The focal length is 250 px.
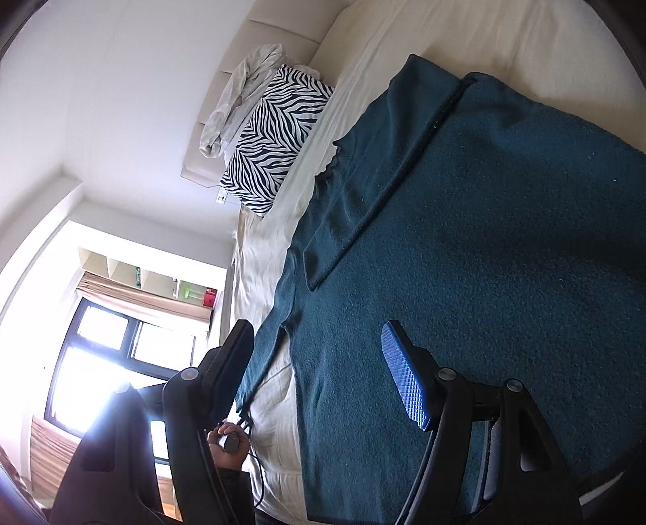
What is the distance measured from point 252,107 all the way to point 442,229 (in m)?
1.058

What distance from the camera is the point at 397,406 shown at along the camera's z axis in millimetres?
208

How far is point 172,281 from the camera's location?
2727 millimetres

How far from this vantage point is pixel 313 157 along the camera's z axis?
65.9 centimetres

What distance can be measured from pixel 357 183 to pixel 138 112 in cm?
248.3

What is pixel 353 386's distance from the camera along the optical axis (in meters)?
0.280

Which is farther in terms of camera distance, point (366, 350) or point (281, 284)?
point (281, 284)

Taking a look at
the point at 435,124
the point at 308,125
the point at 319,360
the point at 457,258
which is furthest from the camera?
the point at 308,125

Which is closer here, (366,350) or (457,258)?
(457,258)

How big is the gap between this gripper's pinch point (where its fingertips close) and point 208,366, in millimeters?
62

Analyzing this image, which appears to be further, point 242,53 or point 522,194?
point 242,53

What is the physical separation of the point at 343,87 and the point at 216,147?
76.9cm

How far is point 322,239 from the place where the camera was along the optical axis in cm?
45.9

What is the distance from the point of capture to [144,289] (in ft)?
8.577

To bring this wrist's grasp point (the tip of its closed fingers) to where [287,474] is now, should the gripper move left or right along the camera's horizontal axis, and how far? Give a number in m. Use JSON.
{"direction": "left", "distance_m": 0.059}

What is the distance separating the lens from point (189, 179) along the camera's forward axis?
2128 mm

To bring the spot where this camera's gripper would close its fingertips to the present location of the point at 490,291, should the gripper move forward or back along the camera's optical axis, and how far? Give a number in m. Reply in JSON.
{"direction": "forward", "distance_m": 0.024}

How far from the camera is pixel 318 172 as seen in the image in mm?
587

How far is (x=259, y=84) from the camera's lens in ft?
2.884

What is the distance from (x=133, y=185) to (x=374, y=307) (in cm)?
289.4

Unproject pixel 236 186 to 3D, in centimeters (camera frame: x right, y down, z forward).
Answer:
(-35.6, -33.7, 103.0)

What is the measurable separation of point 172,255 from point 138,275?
712mm

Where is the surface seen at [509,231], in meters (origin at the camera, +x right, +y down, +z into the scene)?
(0.143, -0.024, 0.147)

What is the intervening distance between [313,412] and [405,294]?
0.782 feet

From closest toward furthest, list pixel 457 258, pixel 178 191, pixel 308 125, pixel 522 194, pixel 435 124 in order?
pixel 522 194
pixel 457 258
pixel 435 124
pixel 308 125
pixel 178 191

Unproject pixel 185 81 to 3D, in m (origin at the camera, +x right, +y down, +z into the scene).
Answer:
(-1.129, -1.549, 1.503)

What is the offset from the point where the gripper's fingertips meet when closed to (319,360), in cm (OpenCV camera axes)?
(0.2, 11.2, 24.0)
